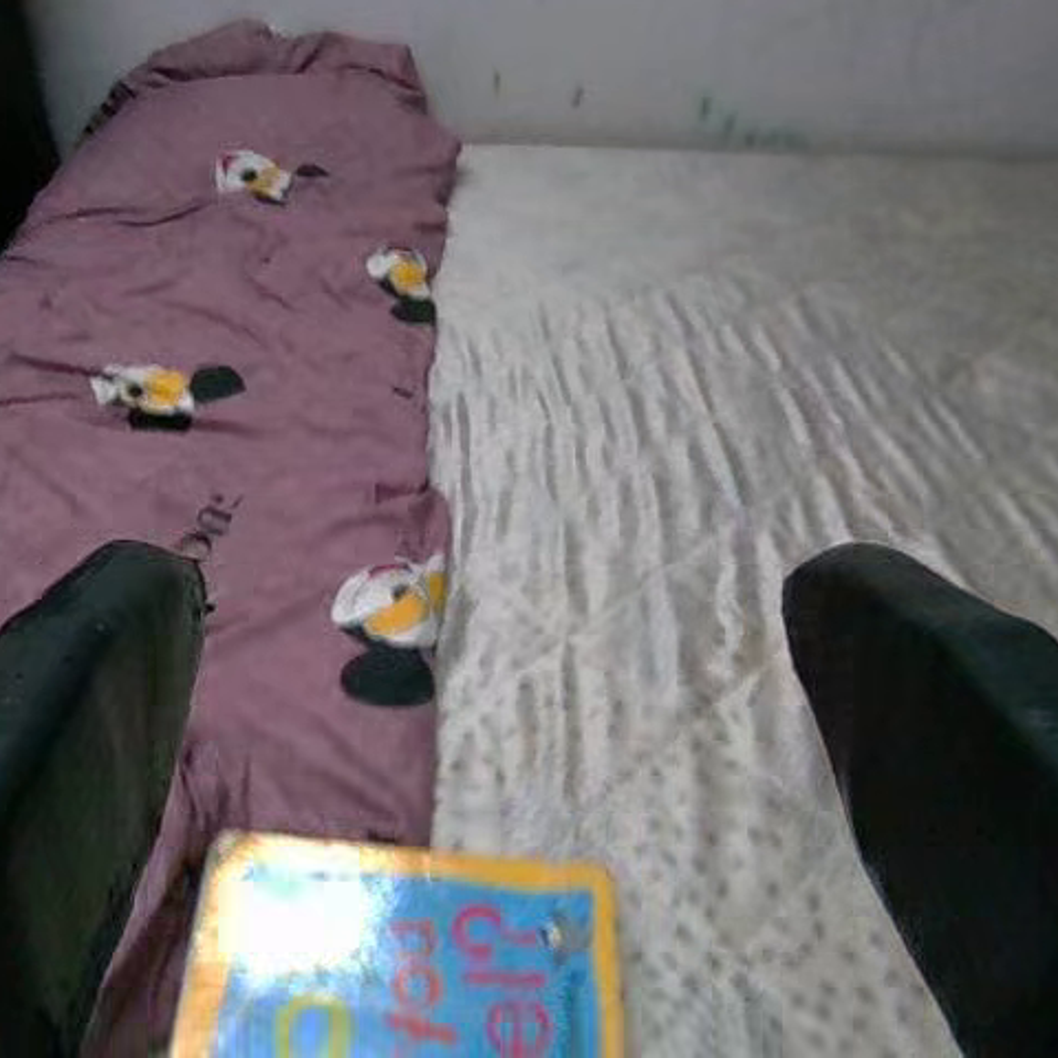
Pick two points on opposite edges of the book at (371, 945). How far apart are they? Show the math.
Physical size: about 18.3 cm
Edge pixels: (192, 945), (616, 945)
Size in pixels = 616 - 192 = 424 px
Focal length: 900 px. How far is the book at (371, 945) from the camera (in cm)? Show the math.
Depth = focal length * physical size / size in pixels = 900 * 18.3 / 424 = 38.8 cm
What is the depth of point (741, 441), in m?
0.734
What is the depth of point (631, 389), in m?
0.792
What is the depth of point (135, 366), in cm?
78.5
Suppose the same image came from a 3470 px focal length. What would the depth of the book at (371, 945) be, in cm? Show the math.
Depth = focal length * physical size / size in pixels = 3470 * 18.3 / 424 = 149.8 cm
